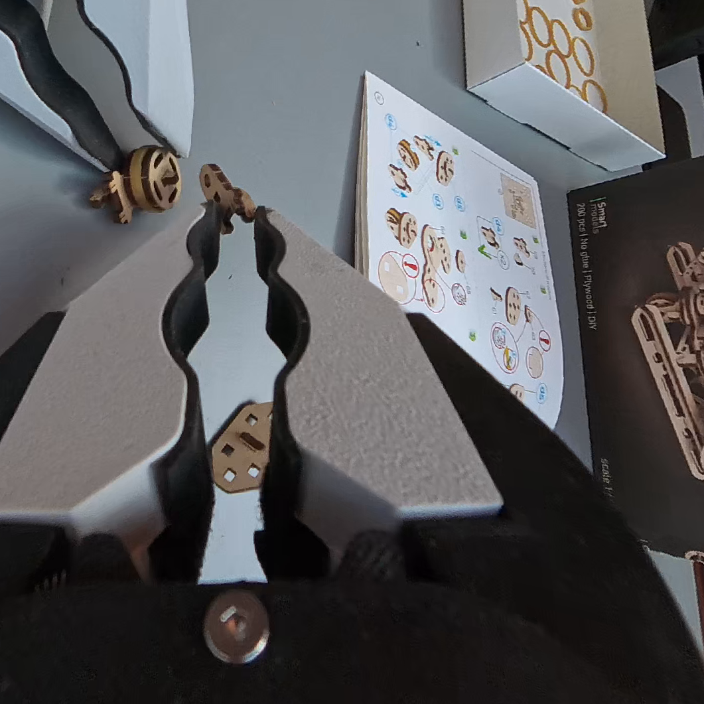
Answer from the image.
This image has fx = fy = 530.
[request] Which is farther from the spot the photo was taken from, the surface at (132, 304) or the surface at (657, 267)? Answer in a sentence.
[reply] I'd go with the surface at (657, 267).
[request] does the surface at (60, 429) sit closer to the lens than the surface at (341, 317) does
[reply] Yes.
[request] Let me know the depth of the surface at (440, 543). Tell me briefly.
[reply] Roughly 2.7 inches.
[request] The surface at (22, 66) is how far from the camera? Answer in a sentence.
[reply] It's about 4.2 inches away.
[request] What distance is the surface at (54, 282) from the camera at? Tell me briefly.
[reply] Close to 5.4 inches.
